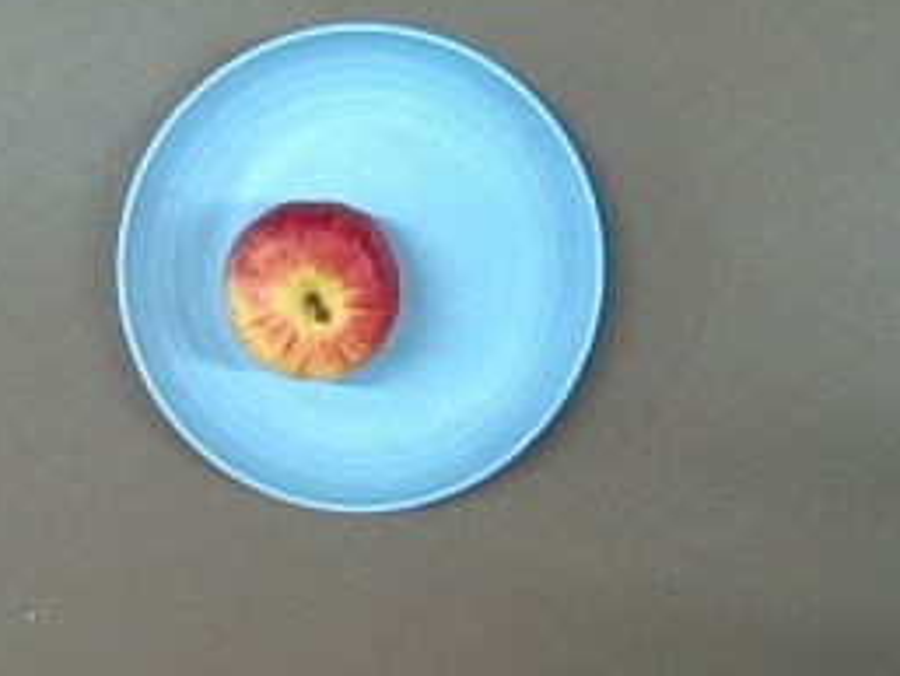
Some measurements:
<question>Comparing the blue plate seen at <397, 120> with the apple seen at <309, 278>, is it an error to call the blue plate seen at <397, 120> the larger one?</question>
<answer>no</answer>
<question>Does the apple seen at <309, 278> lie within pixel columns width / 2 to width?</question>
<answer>no</answer>
